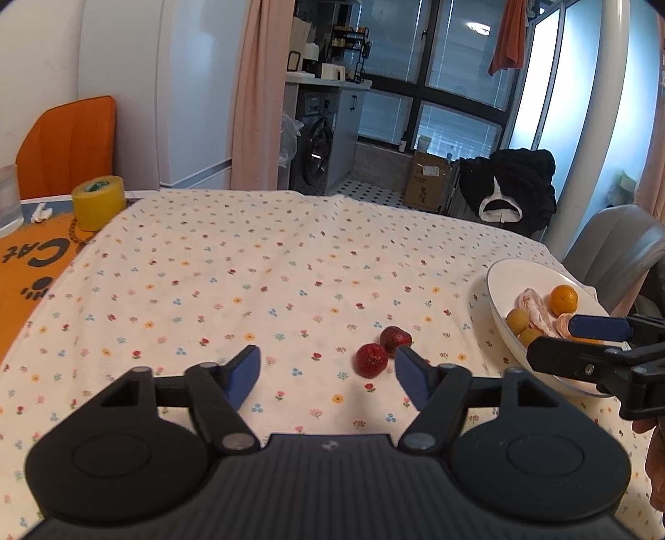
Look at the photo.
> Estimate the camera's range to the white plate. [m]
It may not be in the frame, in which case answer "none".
Maybe 0.292 m.
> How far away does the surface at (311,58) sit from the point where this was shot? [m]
Roughly 1.635 m.
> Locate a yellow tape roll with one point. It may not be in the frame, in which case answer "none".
(98,202)
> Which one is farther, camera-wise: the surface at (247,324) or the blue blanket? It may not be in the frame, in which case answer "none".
none
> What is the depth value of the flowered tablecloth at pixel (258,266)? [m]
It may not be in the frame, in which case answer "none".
It's roughly 0.303 m from the lens.
